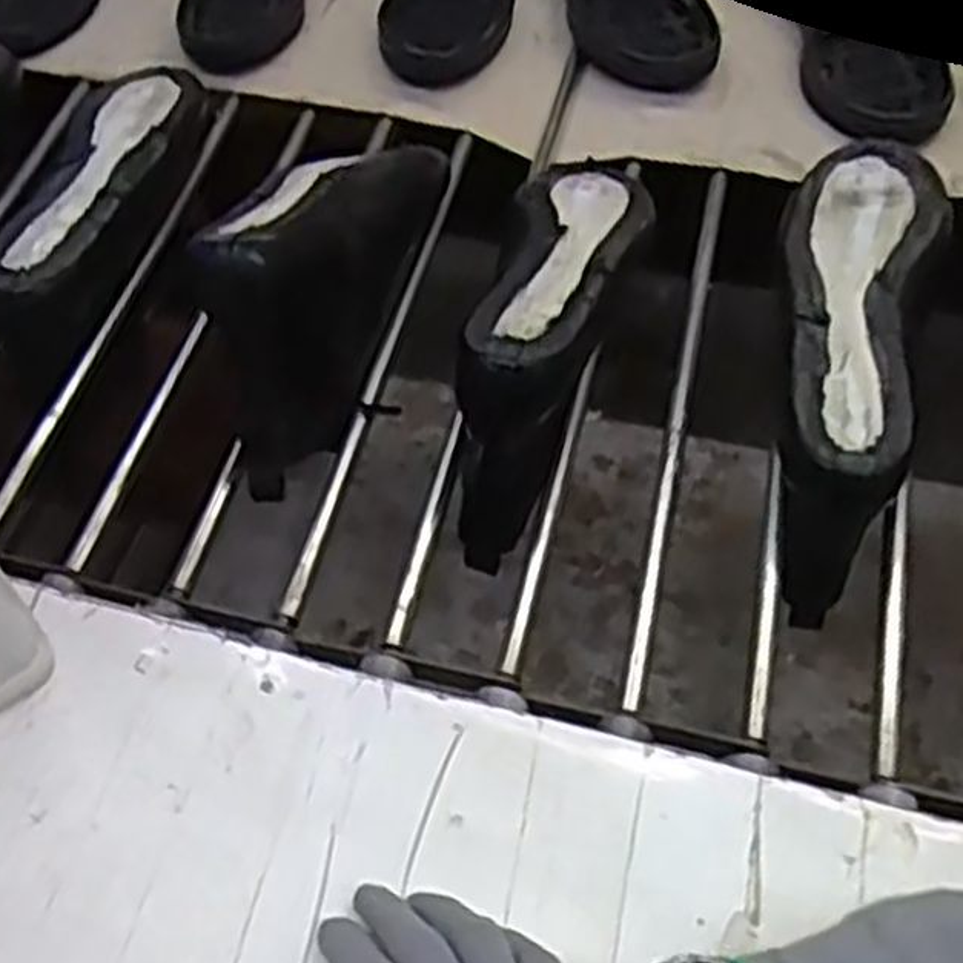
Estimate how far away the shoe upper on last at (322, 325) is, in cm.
67.9
